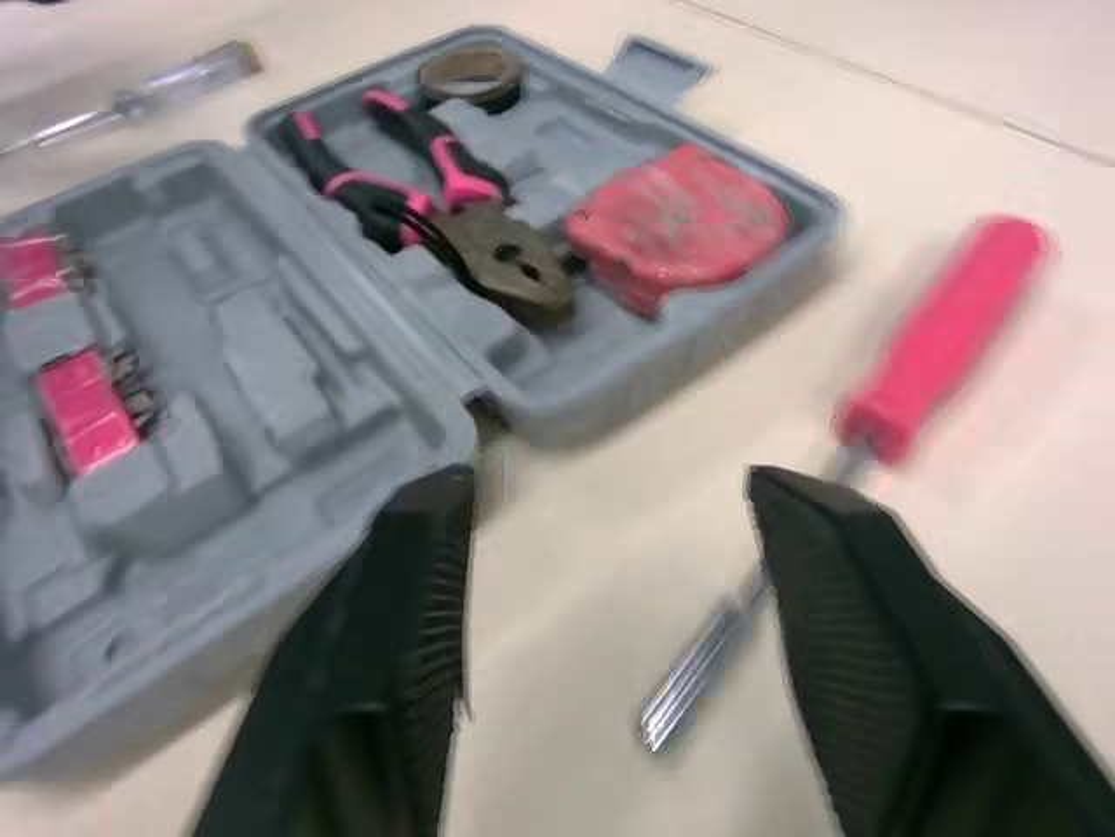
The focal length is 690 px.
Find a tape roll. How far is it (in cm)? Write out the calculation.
Location: (481, 77)
Opposite edges: (418, 71), (521, 82)
Size in the image = √((521 − 418)² + (82 − 71)²) = 104 px
Physical size ≈ 4.5 cm
Distance = focal length × physical size ÷ size in the image = 690 × 4.5 ÷ 104 = 29.9 cm
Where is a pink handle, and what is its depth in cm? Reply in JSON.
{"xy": [946, 335], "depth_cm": 17.0}
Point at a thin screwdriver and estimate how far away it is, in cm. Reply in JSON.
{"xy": [981, 286], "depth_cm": 17.7}
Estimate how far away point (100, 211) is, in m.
0.248
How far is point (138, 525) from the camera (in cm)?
16.3
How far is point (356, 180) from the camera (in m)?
0.235
